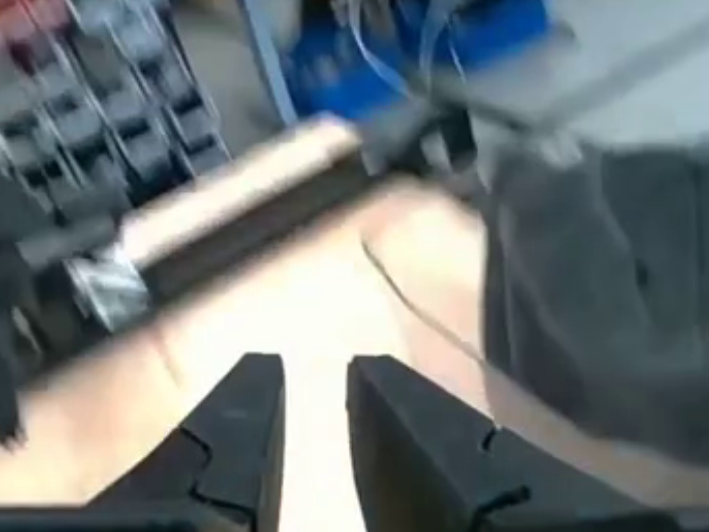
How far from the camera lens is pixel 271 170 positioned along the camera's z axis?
779 millimetres

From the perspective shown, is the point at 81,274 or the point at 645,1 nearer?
the point at 81,274

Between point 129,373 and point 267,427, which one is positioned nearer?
point 267,427

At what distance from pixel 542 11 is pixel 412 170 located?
9.051 ft

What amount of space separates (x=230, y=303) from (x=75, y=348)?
148 mm

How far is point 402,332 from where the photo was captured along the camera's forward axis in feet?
1.754

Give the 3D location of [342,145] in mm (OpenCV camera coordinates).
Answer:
(-17, -139, 787)

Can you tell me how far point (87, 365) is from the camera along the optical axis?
58.2 cm

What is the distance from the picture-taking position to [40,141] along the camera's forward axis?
2.302 metres

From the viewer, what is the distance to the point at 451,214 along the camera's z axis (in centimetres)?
64.6

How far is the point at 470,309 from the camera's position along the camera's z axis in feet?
1.764

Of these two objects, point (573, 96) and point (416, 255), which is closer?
point (416, 255)

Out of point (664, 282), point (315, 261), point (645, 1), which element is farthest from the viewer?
point (645, 1)

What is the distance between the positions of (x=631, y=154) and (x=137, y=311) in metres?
0.432

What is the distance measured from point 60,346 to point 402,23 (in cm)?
284.2

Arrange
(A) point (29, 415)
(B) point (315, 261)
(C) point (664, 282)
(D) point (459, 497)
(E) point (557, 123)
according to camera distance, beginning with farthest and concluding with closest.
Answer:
(E) point (557, 123), (B) point (315, 261), (A) point (29, 415), (C) point (664, 282), (D) point (459, 497)

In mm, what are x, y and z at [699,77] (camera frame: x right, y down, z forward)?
(1240, -688, 2650)

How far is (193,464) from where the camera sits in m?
0.065

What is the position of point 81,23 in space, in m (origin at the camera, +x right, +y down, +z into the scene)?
(-0.951, -0.847, 2.215)

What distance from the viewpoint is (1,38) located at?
2.132m

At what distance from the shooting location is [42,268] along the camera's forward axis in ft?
1.007

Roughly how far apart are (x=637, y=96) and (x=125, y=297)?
247.0 cm

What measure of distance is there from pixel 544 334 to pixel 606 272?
4.4 centimetres
